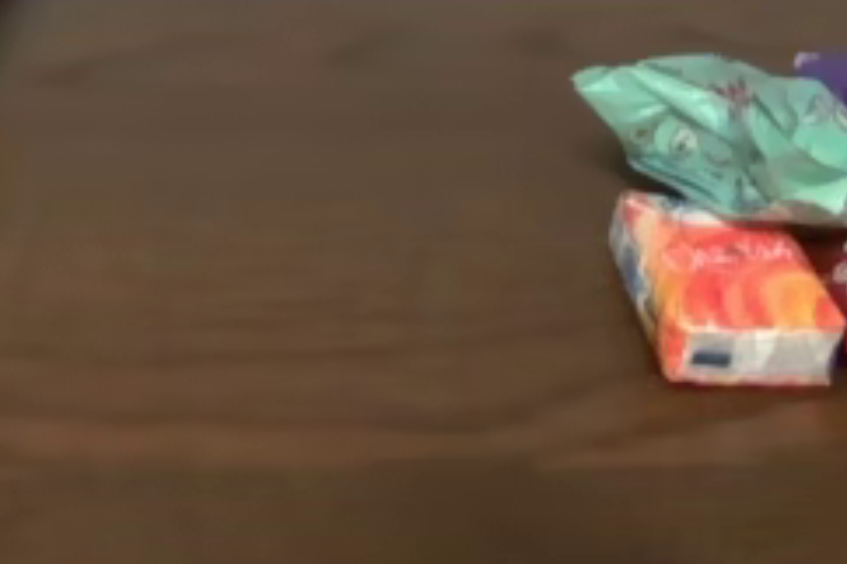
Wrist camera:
Estimate the small orange packet at pixel (x=722, y=282)'s real width, not how big it looks in the image. Roughly is fine. Approx. 3 inches
